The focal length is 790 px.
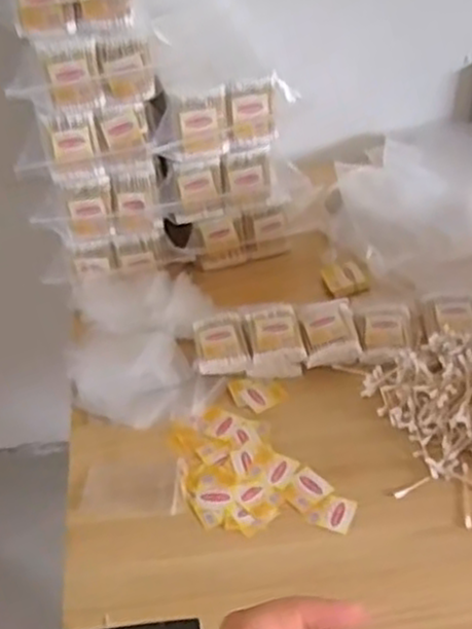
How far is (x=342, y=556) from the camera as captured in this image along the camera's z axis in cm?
68.6

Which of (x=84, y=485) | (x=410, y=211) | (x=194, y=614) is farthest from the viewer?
(x=410, y=211)

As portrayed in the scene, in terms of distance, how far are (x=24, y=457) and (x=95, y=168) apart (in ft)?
2.281

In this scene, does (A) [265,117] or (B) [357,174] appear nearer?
(A) [265,117]

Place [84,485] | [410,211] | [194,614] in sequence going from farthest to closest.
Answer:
1. [410,211]
2. [84,485]
3. [194,614]

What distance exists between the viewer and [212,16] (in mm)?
1077

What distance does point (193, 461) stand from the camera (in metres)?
0.775

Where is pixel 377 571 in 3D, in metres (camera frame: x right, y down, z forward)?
(0.126, 0.228, 0.674)

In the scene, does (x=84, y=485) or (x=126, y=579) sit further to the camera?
(x=84, y=485)

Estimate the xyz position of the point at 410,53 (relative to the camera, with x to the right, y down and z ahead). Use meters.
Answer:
(0.234, -0.340, 1.156)

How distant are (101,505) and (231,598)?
0.166 m

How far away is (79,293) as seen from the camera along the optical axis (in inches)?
37.55

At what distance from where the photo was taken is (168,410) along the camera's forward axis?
823 millimetres

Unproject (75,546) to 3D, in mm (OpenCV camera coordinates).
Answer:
(-149, 215, 705)

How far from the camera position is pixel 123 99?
87.3 cm

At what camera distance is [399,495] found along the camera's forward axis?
2.383 ft

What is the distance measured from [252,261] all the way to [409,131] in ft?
1.060

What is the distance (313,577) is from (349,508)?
0.255 ft

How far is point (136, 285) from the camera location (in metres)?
0.941

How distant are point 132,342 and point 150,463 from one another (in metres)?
0.149

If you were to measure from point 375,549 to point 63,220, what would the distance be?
0.513 m

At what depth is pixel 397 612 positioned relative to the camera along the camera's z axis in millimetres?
644

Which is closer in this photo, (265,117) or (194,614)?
(194,614)
